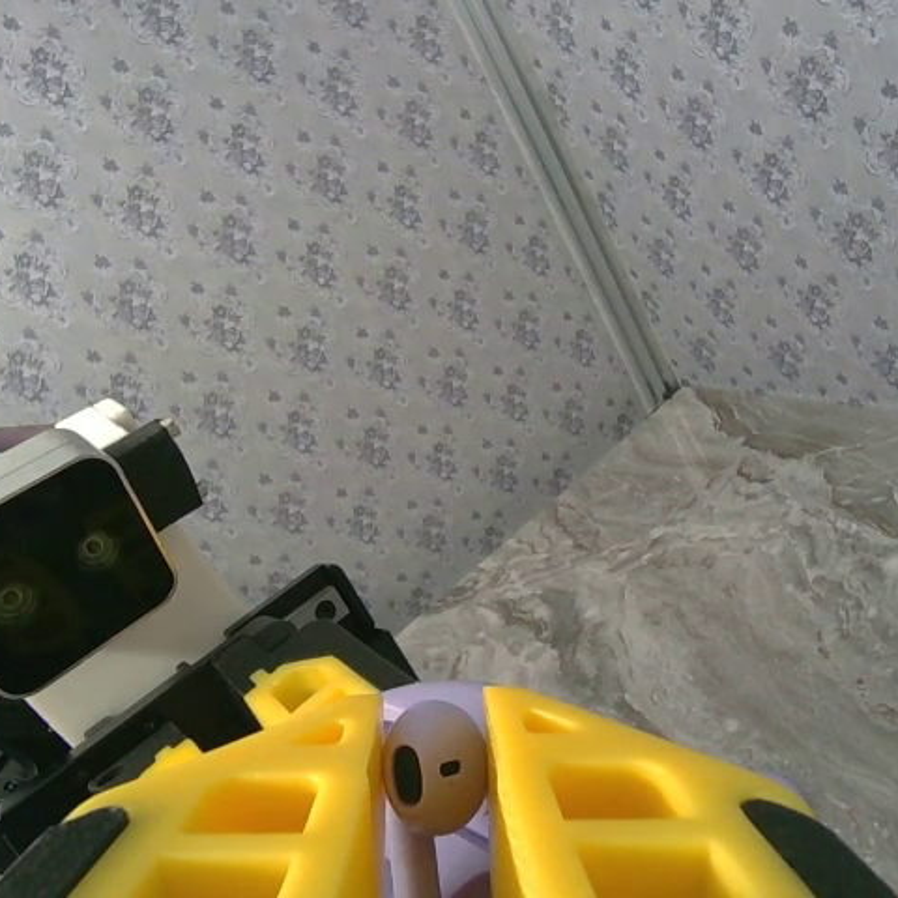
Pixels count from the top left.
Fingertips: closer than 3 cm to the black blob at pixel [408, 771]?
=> Yes.
